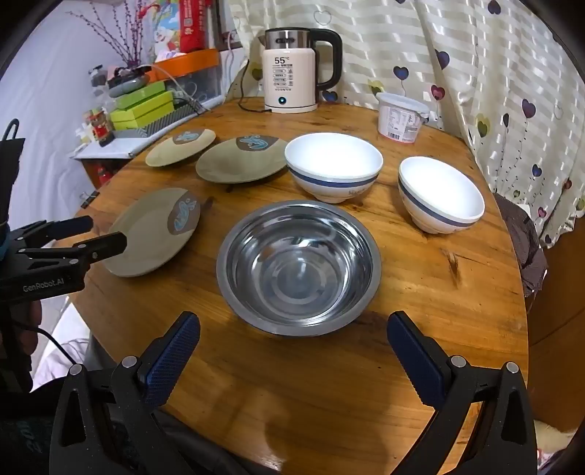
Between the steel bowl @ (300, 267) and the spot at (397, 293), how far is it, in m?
0.095 m
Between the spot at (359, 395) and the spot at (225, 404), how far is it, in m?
0.101 m
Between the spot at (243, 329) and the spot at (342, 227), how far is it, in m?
0.123 m
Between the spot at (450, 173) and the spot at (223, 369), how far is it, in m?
0.325 m
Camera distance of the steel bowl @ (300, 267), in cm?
20.6 cm
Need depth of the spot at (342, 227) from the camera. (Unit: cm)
19.8 cm
